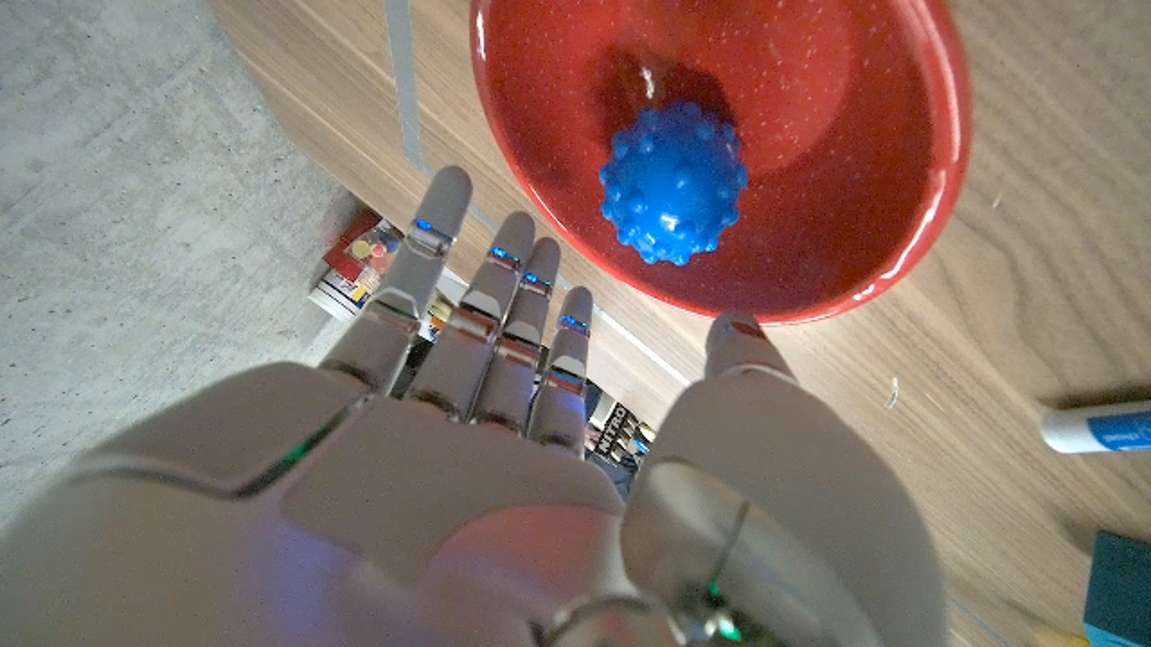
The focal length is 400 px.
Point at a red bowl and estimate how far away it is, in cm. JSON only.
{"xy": [540, 126], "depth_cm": 18.7}
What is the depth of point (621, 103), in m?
0.191
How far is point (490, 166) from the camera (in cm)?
31.4
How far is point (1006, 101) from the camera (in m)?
0.119
